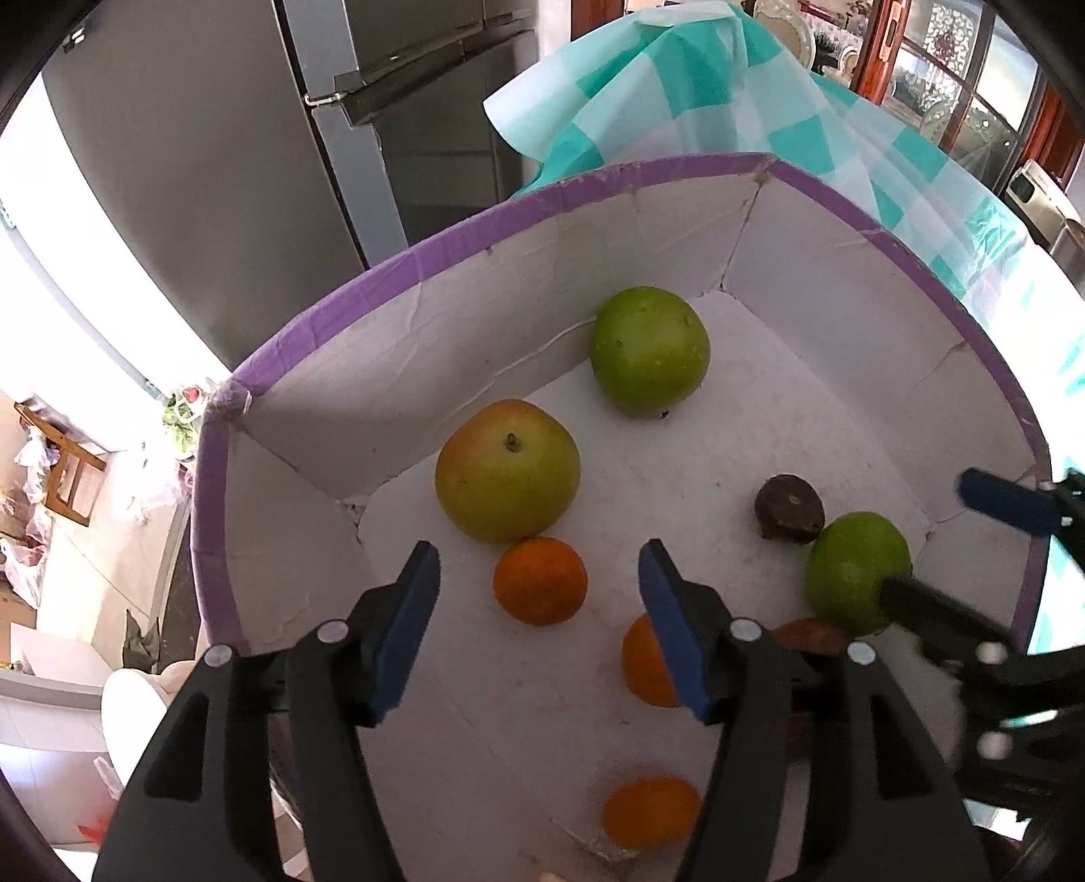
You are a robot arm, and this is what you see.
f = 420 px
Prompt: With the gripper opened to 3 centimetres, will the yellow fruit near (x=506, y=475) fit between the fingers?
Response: no

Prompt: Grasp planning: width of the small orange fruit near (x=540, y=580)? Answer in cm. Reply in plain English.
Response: The width of the small orange fruit near (x=540, y=580) is 3.8 centimetres.

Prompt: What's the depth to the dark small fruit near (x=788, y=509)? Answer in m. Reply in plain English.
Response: The distance between the lens and the dark small fruit near (x=788, y=509) is 0.176 metres.

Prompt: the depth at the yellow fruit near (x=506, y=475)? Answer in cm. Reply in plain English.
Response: From the lens, the yellow fruit near (x=506, y=475) is about 15.4 centimetres away.

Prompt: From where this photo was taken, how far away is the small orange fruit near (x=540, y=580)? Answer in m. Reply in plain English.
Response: The distance from the camera to the small orange fruit near (x=540, y=580) is 0.159 metres.

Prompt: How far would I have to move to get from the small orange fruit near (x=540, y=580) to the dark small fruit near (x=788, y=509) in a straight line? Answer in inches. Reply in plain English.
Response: The vector from the small orange fruit near (x=540, y=580) to the dark small fruit near (x=788, y=509) has a length of 4.9 inches.

